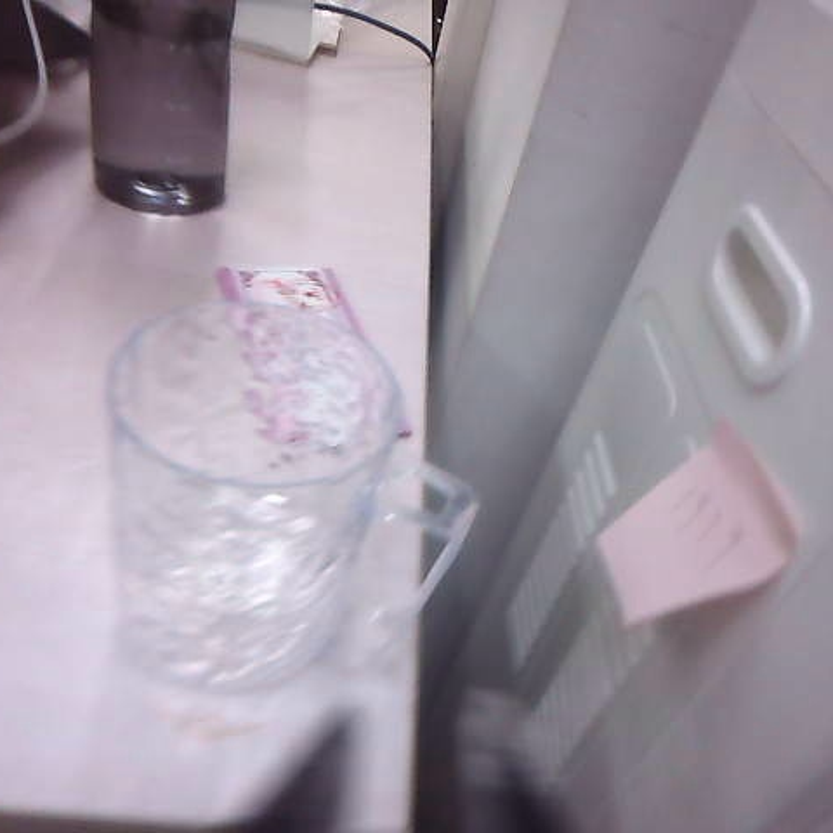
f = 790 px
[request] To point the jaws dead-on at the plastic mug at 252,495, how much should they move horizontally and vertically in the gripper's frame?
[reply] left: 5.4 centimeters, then down: 3.8 centimeters
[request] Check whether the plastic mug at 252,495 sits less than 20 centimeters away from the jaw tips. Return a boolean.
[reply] true
